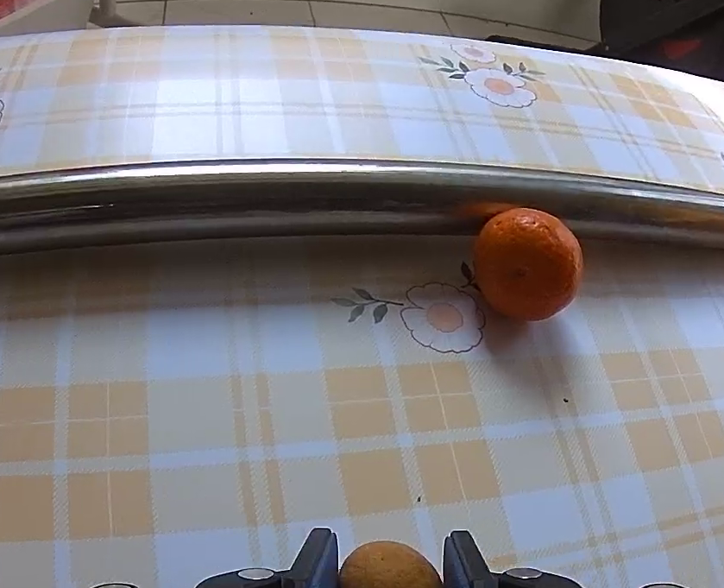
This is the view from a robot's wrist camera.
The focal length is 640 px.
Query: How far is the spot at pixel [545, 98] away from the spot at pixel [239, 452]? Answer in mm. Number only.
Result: 260
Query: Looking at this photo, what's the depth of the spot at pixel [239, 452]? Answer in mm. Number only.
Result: 185
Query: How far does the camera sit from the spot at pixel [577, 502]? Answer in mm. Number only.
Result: 197
